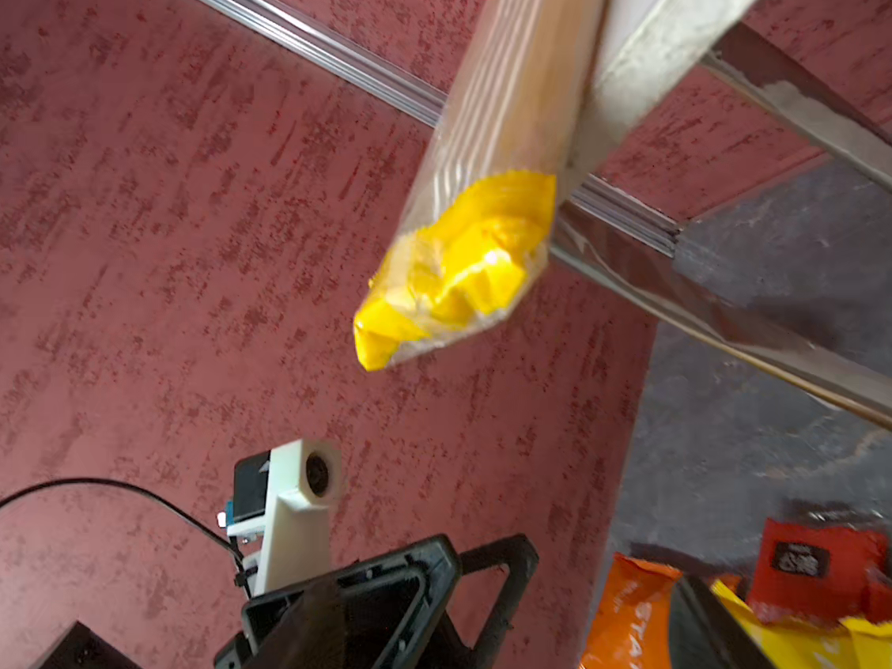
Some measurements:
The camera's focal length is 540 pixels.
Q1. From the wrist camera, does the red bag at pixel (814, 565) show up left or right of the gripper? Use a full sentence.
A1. For alignment with the red bag at pixel (814, 565), the direction of travel is right.

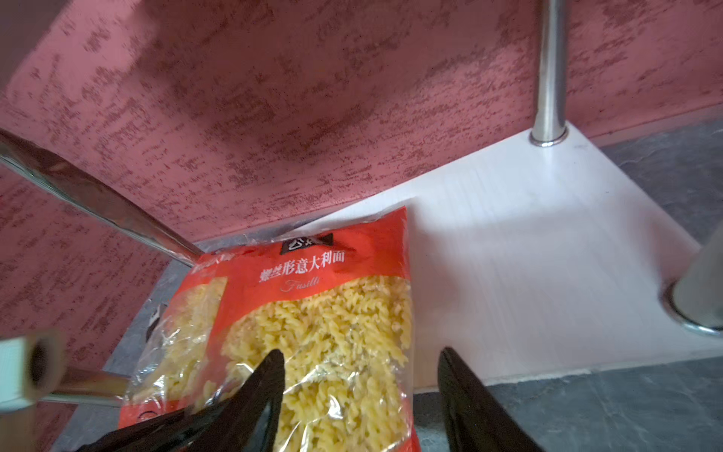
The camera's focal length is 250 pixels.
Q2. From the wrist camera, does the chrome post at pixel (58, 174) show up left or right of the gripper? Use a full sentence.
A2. For alignment with the chrome post at pixel (58, 174), the direction of travel is left.

